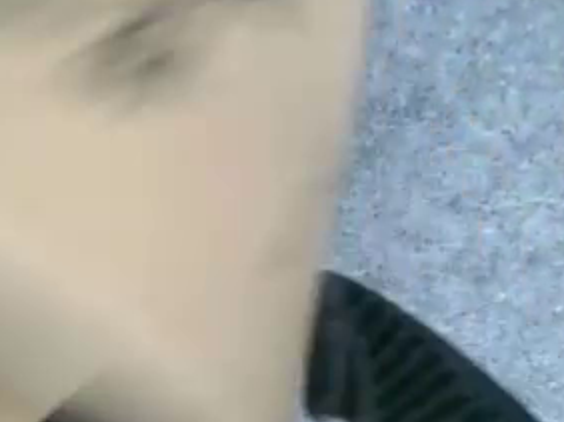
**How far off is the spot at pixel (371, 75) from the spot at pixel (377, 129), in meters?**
Estimated: 0.011 meters.

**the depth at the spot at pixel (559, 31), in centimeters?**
The spot at pixel (559, 31) sits about 16.5 centimeters away.

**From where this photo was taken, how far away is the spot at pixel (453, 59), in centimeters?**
Estimated at 16.8 centimeters.

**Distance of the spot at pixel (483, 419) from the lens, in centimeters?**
9.9 centimeters.

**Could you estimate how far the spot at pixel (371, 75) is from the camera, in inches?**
That's 6.7 inches.

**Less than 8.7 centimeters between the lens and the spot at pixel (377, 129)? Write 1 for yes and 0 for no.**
0

